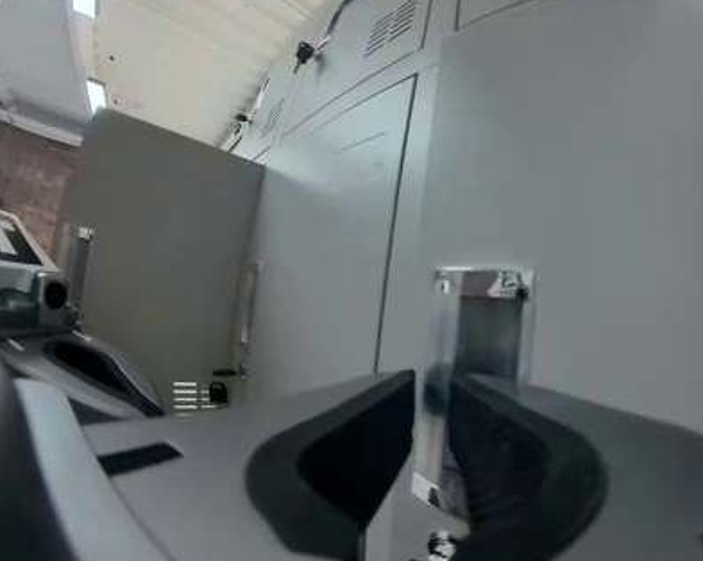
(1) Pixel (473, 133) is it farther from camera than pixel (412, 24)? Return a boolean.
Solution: false
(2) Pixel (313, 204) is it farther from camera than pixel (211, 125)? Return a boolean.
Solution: false
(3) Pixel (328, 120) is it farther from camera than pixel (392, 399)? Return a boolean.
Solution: true
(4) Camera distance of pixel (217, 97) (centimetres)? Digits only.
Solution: 246.6
